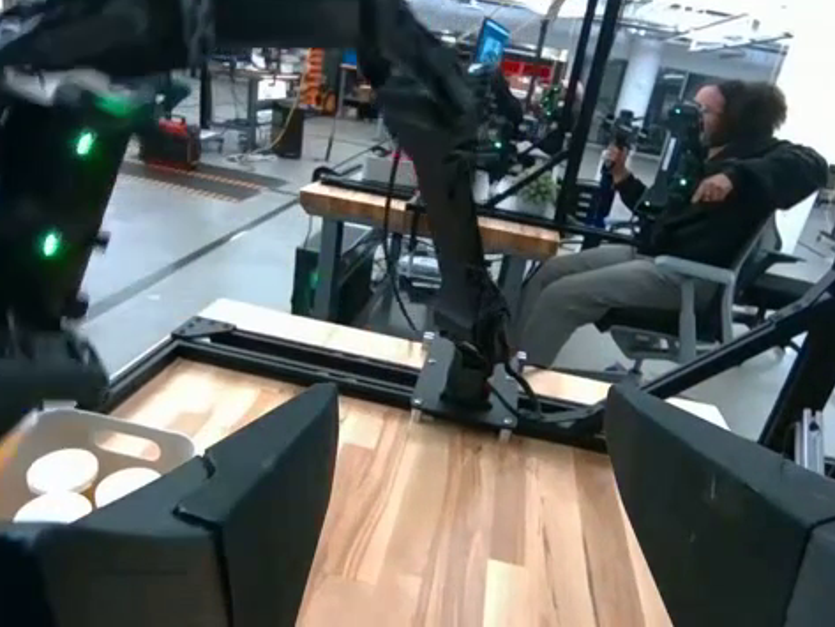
Grasp planning: width of the white cap at pixel x=64, y=470? about 1.9 in
From the camera, how far is the white cap at pixel x=64, y=470? about 16.5 in
